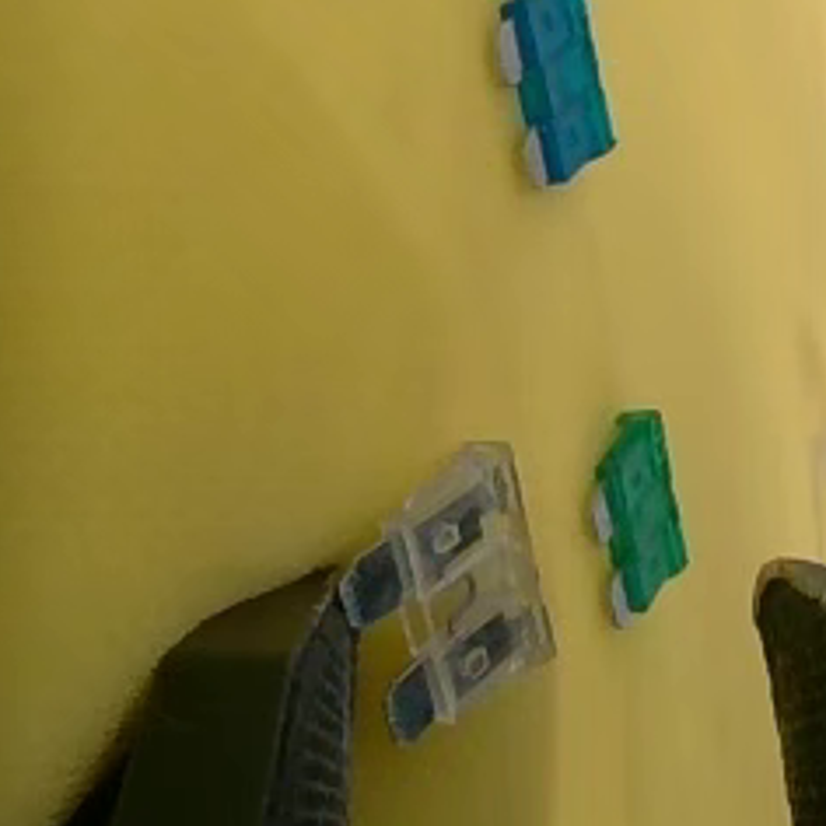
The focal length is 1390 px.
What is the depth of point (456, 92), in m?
0.120
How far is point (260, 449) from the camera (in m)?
0.086
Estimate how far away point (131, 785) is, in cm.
6.6
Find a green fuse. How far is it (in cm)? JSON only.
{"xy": [635, 512], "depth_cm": 14.4}
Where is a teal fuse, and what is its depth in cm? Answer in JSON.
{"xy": [551, 68], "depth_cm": 13.2}
